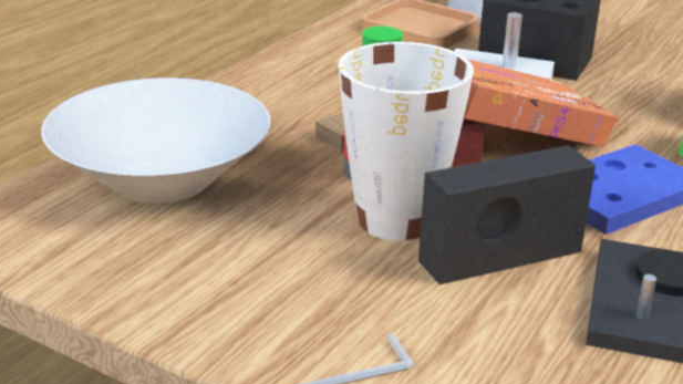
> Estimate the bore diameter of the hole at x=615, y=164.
0.017 metres.
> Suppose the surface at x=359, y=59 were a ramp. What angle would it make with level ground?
84 degrees.
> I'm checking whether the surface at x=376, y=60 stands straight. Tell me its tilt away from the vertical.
5 degrees.
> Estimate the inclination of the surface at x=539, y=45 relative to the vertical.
0 degrees.
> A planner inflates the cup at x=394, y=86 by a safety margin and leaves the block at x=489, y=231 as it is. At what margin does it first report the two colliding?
0.016 metres.
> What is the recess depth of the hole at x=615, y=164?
0.005 metres.
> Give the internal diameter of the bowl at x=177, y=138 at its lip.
0.164 metres.
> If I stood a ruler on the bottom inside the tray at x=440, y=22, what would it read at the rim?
0.009 metres.
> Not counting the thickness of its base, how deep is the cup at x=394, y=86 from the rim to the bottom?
0.117 metres.
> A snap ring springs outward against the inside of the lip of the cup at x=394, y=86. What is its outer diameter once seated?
0.084 metres.
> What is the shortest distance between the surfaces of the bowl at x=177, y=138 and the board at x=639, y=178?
0.205 metres.
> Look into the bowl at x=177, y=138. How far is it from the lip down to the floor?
0.042 metres.
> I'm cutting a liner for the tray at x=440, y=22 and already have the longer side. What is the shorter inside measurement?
0.082 metres.
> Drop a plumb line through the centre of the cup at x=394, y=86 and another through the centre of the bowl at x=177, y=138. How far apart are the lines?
0.185 metres.
